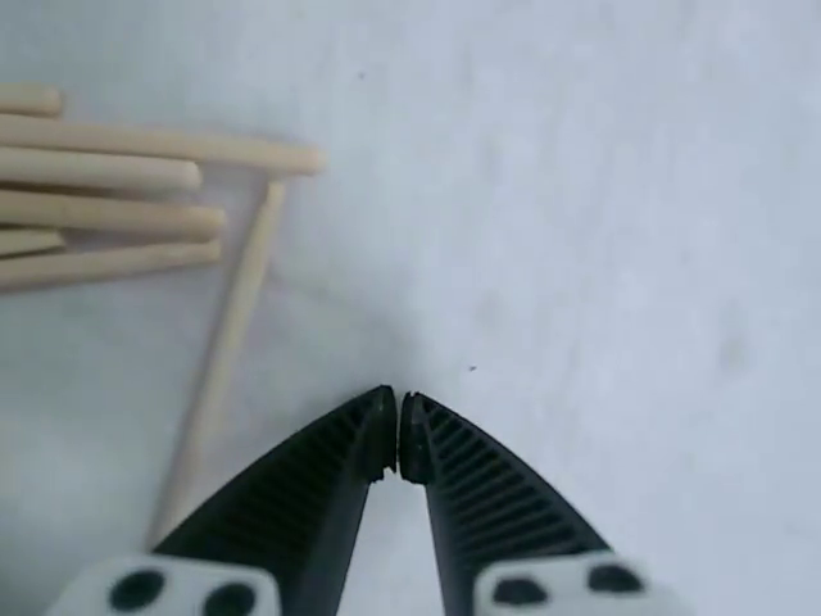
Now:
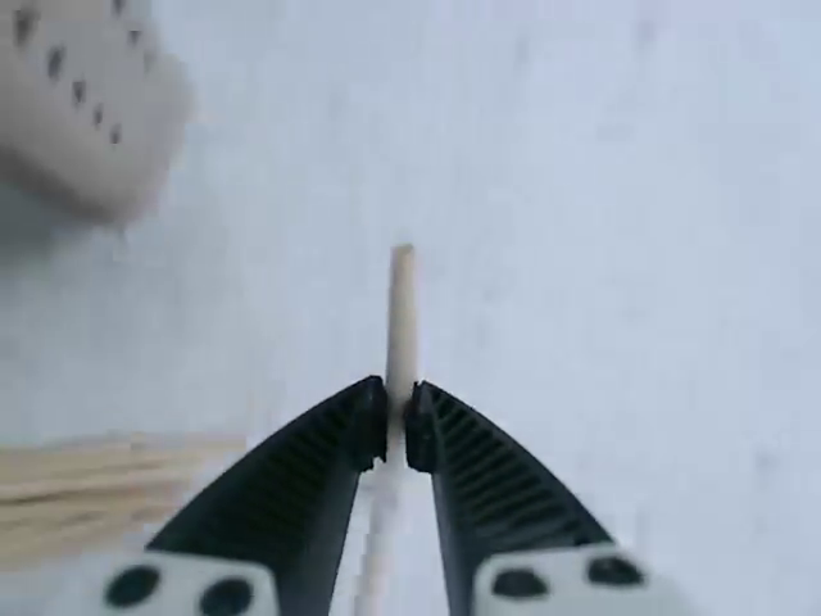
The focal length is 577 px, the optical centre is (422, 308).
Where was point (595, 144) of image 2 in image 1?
out of view
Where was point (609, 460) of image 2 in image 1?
out of view
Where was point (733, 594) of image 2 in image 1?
out of view
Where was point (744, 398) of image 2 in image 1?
out of view
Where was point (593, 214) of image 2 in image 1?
out of view
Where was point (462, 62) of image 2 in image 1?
out of view
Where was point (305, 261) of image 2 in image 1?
out of view
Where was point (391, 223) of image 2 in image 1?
out of view
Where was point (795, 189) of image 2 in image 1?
out of view
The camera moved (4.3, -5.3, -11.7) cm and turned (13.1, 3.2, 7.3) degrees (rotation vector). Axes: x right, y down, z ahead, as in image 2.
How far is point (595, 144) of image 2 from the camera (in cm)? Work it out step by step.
In image 1: out of view, so can't triangulate
Estimated depth ≈ 27.1 cm
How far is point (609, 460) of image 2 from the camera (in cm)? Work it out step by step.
In image 1: out of view, so can't triangulate
Estimated depth ≈ 27.1 cm
